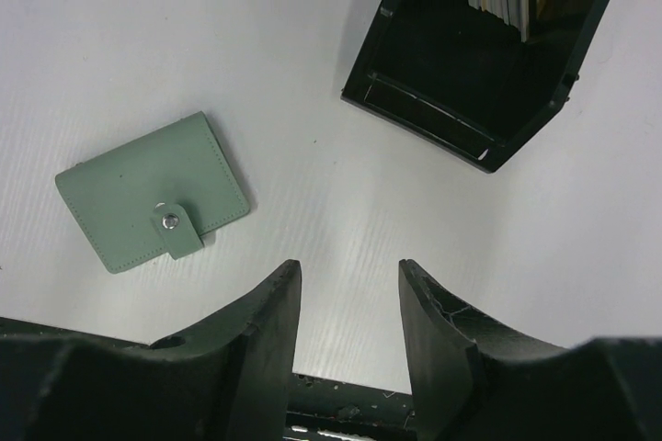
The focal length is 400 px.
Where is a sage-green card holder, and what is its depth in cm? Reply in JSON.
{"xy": [150, 195], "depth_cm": 26.2}
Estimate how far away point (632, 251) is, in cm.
33.1
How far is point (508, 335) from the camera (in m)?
0.08
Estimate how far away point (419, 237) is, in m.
0.31
